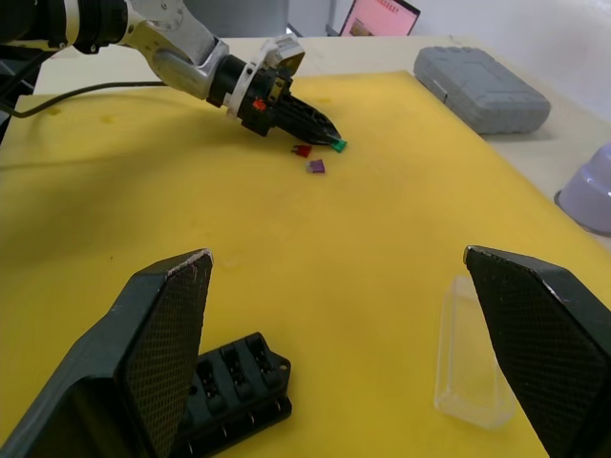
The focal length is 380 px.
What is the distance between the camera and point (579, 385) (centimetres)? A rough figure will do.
Depth: 6 centimetres.
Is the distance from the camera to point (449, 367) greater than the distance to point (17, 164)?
No
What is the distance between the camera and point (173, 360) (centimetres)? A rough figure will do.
Depth: 7 centimetres.
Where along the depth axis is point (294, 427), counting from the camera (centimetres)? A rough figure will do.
Around 21 centimetres.
